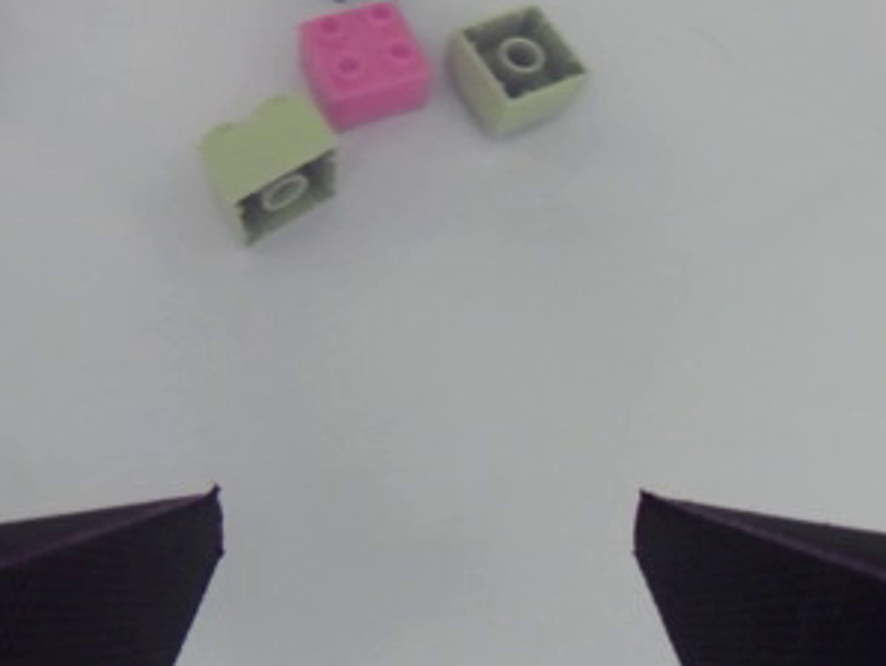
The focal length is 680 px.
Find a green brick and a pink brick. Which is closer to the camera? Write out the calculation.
Green brick: at (269, 159), depth: about 15.9 cm
Pink brick: at (367, 69), depth: about 18.2 cm
Comparison: 15.9 < 18.2
Answer: green brick
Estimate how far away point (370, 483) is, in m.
0.174
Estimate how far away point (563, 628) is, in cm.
17.1
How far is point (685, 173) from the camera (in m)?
0.213
